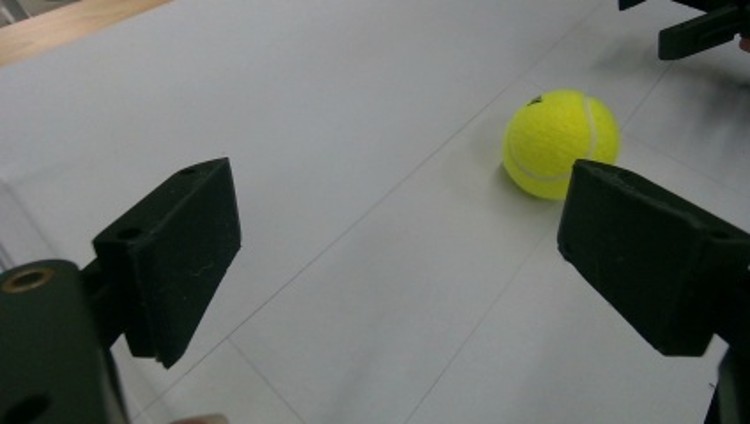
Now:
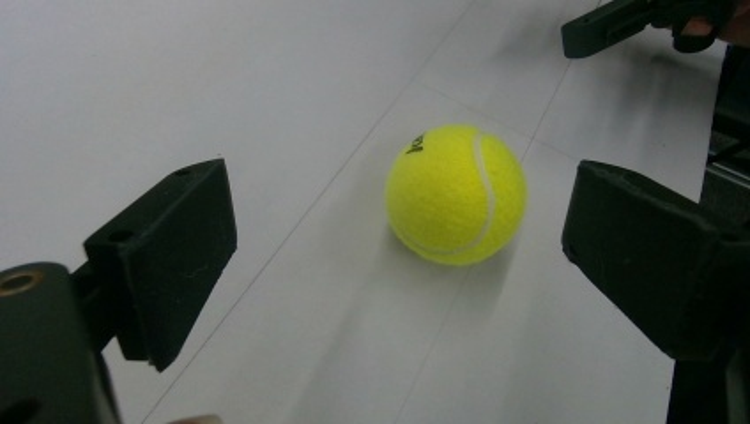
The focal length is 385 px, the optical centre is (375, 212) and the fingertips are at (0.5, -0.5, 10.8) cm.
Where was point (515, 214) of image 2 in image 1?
[610, 154]
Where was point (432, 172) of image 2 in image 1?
[549, 113]
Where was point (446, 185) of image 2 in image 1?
[560, 122]
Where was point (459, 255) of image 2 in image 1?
[561, 181]
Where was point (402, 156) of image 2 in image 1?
[523, 108]
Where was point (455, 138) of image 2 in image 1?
[569, 94]
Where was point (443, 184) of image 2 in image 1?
[557, 121]
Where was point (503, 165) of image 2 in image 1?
[605, 114]
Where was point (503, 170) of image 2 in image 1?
[604, 118]
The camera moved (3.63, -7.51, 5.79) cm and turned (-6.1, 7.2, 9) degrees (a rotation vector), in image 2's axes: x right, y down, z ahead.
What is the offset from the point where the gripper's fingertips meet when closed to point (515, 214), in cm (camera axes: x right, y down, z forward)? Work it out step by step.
In image 1: (610, 154)
Lens distortion: small
Corrected for the turn = (610, 154) rotated by (6.1, -7.2, -9) degrees = (539, 85)
Parallax in y = 85 - 214 = -129 px
Pixels from centre = 85 - 212 = -127 px
Depth = (focal length * move down - pixels from centre * move ahead) / parallax = (385 * (-7.51) - (-127) * 5.79) / (-129) = (-2891.35 - (-735.33)) / (-129) = -2156.02 / (-129) = 16.7 cm
Right of the camera = (x - centre x) * depth / focal length = (515 - 375) * 16.7 / 385 = 6.1 cm
Down from the camera = (y - centre y) * depth / focal length = (214 - 212) * 16.7 / 385 = 0.1 cm
From the fingertips = (right, down, depth) - fingertips = (6.1, 0.1, 16.7) - (0.5, -0.5, 10.8) = (5.6, 0.6, 5.9) cm
Is that point where the fingertips would close? no
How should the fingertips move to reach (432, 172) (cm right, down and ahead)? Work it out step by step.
In image 1: (549, 113)
Lens distortion: small
Corrected for the turn = (549, 113) rotated by (6.1, -7.2, -9) degrees = (479, 51)
Parallax in y = 51 - 172 = -121 px
Pixels from centre = 51 - 212 = -161 px
Depth = (focal length * move down - pixels from centre * move ahead) / parallax = (385 * (-7.51) - (-161) * 5.79) / (-121) = (-2891.35 - (-932.19)) / (-121) = -1959.16 / (-121) = 16.2 cm
Right of the camera = (x - centre x) * depth / focal length = (432 - 375) * 16.2 / 385 = 2.4 cm
Down from the camera = (y - centre y) * depth / focal length = (172 - 212) * 16.2 / 385 = -1.7 cm
From the fingertips = (right, down, depth) - fingertips = (2.4, -1.7, 16.2) - (0.5, -0.5, 10.8) = (1.9, -1.2, 5.4) cm
Is that point where the fingertips would close? no
